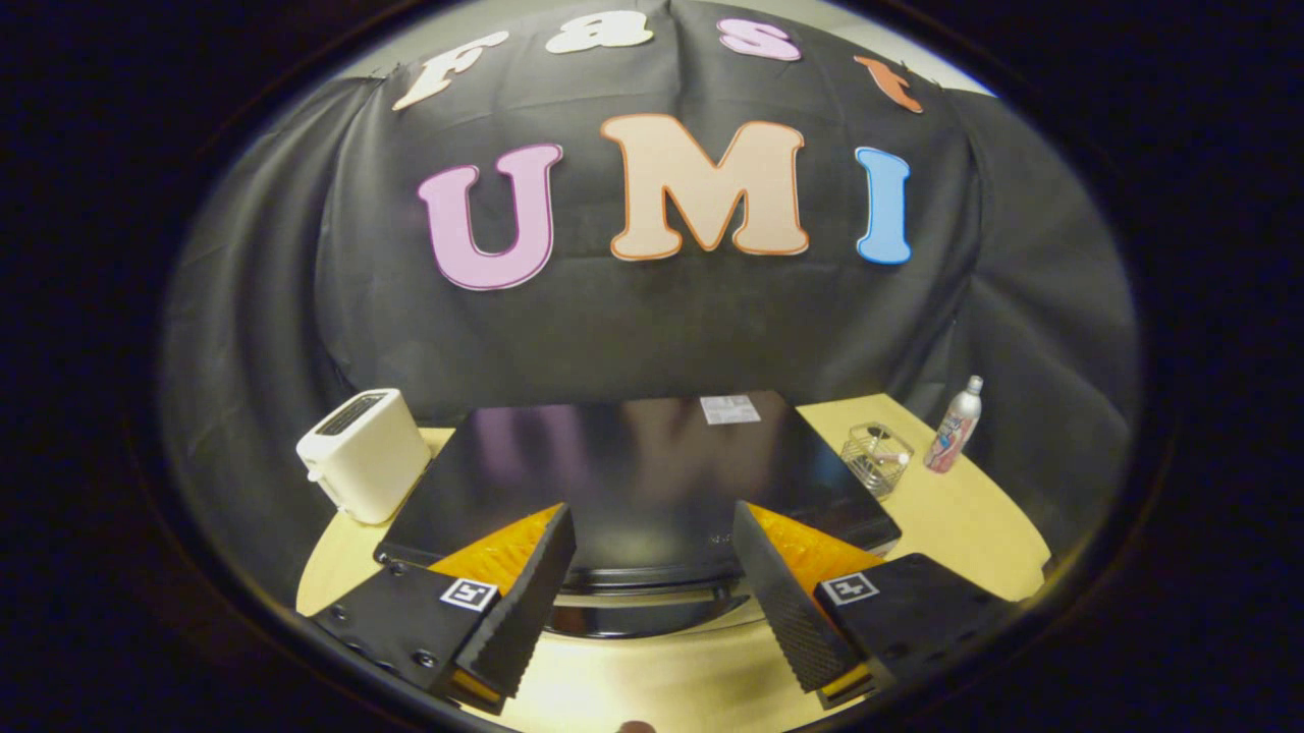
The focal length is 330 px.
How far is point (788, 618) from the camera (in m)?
0.069
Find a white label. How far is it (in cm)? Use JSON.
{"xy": [728, 409], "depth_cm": 31.8}
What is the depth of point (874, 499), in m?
0.185
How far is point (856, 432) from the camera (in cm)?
55.7
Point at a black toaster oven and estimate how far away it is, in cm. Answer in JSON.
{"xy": [631, 458], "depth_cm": 25.1}
